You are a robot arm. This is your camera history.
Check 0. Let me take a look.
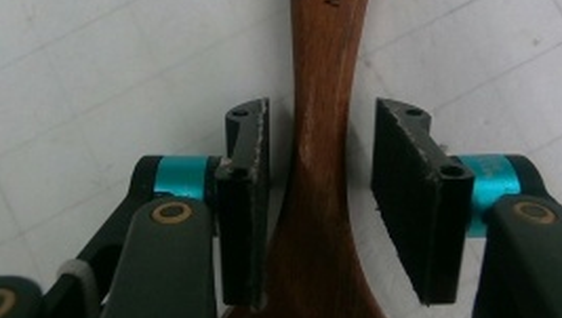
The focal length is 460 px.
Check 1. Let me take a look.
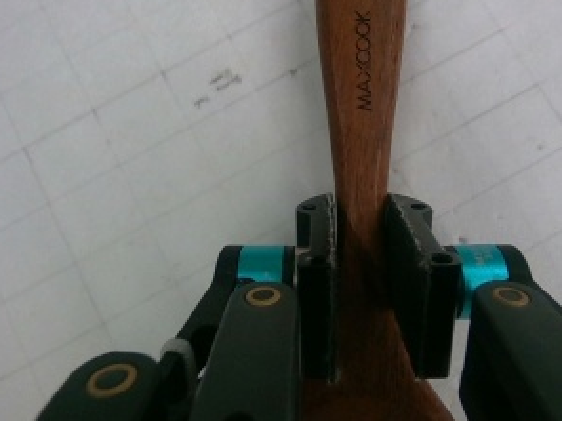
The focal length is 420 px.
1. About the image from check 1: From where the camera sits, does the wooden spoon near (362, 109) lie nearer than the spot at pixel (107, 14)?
Yes.
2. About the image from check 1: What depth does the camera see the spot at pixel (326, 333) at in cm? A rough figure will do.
7
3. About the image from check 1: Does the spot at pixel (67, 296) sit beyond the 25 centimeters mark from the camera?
No.
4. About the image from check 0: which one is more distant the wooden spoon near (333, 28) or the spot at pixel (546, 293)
wooden spoon near (333, 28)
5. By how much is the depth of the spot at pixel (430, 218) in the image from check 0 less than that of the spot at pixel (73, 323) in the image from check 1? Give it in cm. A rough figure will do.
5
